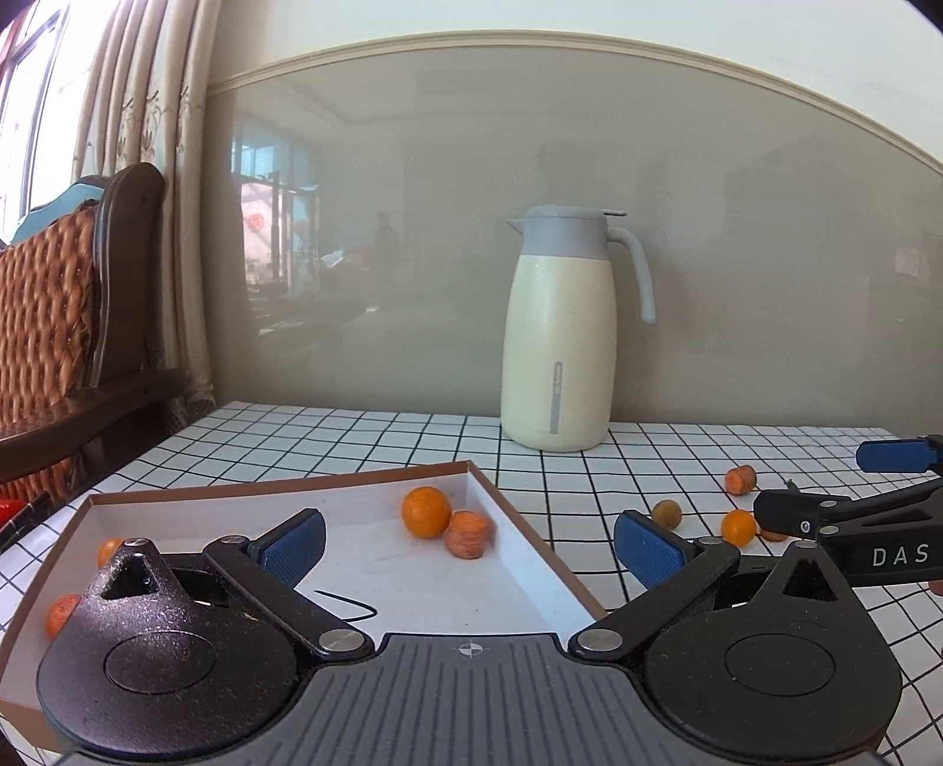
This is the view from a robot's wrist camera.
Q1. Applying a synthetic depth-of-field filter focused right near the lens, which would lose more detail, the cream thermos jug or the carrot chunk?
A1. The cream thermos jug

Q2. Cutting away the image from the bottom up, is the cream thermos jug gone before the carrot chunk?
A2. No

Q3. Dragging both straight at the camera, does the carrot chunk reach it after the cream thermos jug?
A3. No

